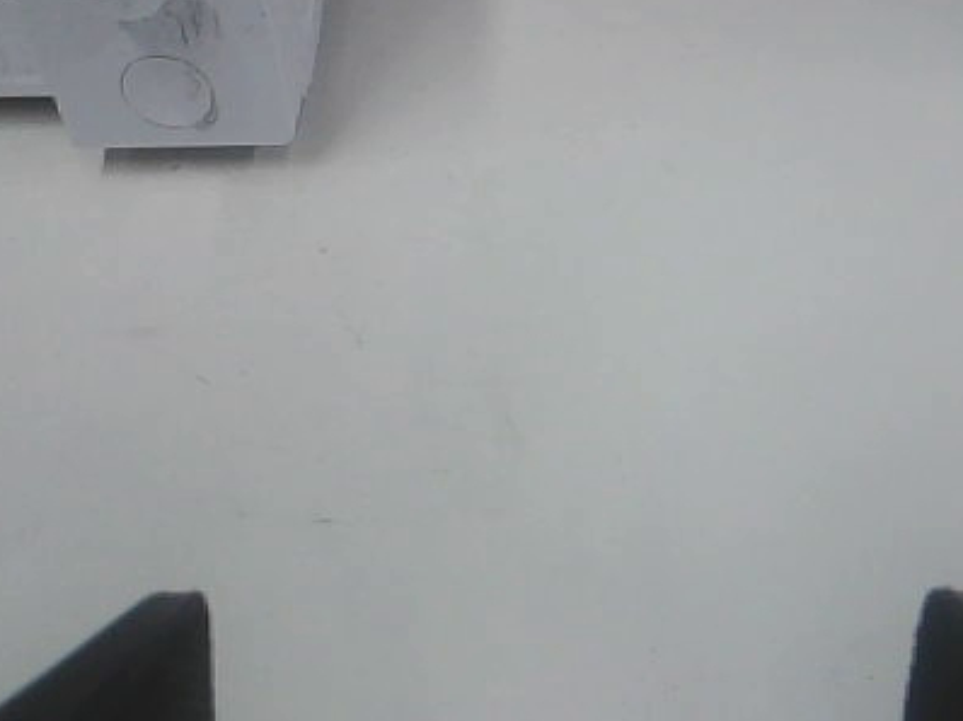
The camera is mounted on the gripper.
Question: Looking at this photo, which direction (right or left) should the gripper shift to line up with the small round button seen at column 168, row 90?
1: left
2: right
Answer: 1: left

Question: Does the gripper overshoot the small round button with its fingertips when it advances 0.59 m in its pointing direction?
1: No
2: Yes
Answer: 2: Yes

